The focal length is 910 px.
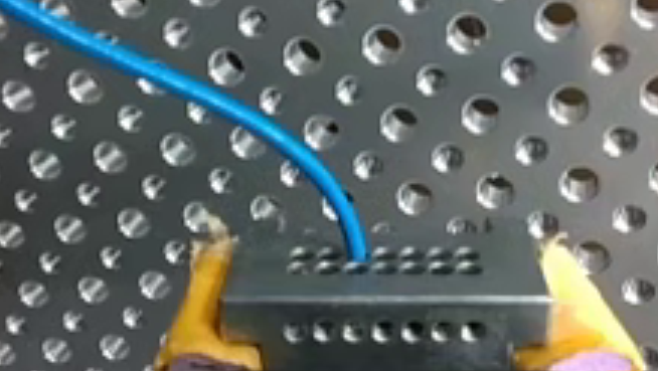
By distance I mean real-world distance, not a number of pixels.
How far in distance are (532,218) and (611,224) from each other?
0.018 m

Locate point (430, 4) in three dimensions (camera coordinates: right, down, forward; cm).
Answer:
(2.3, -4.1, 20.3)

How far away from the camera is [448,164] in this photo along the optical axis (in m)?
0.221

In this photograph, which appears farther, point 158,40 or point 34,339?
point 34,339

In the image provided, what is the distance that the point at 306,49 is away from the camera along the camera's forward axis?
22.1 cm

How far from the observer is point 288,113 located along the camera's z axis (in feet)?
0.734

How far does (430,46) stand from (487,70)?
14mm

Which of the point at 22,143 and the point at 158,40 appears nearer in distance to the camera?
the point at 158,40

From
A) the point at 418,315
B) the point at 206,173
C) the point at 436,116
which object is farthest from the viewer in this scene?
the point at 206,173

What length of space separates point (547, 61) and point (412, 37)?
0.102ft

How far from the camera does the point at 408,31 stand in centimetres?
20.6

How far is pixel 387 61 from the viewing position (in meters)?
0.212

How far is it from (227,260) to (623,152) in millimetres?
115

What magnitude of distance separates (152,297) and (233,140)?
59 millimetres

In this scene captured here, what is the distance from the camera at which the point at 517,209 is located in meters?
0.220

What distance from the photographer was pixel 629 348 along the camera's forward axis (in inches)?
4.60

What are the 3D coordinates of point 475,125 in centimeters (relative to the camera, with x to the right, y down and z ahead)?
(3.5, -1.4, 21.4)

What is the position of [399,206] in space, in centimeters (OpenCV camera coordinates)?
(1.8, 0.5, 22.8)

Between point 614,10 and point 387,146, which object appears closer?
point 614,10

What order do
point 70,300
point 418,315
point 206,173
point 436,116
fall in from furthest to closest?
point 70,300 > point 206,173 > point 436,116 > point 418,315

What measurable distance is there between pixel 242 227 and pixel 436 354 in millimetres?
134

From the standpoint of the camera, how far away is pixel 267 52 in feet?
0.717

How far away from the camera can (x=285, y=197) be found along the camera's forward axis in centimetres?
23.5
